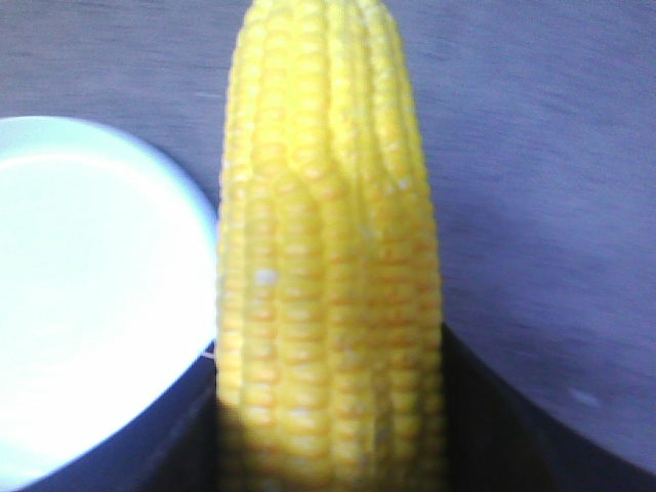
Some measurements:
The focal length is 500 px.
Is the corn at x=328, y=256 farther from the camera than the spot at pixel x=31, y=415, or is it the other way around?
the spot at pixel x=31, y=415
